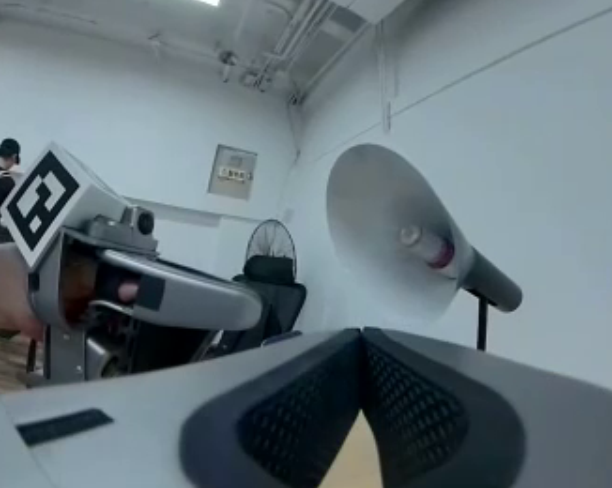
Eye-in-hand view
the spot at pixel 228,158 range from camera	10.4 feet
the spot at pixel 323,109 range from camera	9.3 feet
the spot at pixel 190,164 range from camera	9.9 feet
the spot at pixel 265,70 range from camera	9.2 feet
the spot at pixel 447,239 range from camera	0.8 feet
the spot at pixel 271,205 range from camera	11.1 feet
